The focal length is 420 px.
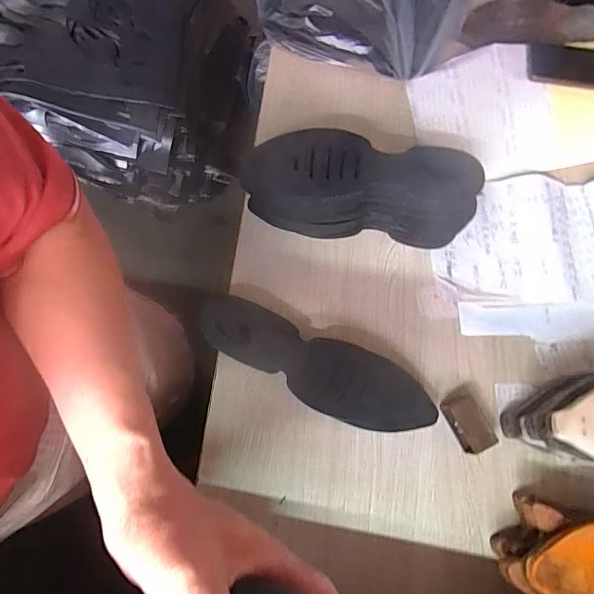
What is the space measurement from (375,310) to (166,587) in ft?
1.553

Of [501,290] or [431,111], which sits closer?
[501,290]

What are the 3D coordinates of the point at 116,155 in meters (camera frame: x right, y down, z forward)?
(-0.475, -0.372, 1.087)

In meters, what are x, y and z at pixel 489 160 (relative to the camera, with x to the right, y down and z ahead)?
(0.304, -0.215, 0.688)

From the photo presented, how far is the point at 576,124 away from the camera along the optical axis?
69.8cm

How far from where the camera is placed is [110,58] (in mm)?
1033

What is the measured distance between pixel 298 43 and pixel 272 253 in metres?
0.375

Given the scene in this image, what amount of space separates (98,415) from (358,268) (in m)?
0.452

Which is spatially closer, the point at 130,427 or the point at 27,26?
the point at 130,427

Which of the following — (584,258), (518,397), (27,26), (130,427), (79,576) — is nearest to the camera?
(130,427)

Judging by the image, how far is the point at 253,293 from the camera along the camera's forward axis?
0.607m

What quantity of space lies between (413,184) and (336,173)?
0.100 meters

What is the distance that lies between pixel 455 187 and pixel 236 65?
3.412 ft

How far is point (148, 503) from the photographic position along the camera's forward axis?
0.702ft

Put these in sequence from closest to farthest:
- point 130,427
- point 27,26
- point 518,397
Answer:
point 130,427 → point 518,397 → point 27,26

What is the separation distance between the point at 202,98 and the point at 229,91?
0.088 metres

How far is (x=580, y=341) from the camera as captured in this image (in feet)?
2.049

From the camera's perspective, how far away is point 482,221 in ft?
2.164

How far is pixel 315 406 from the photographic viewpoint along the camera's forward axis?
0.550 m

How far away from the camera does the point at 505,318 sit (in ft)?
2.042

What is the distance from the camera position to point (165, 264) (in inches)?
52.73

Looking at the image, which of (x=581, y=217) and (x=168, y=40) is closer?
(x=581, y=217)

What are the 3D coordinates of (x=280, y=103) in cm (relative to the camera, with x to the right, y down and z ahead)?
(-3.0, -33.5, 73.2)
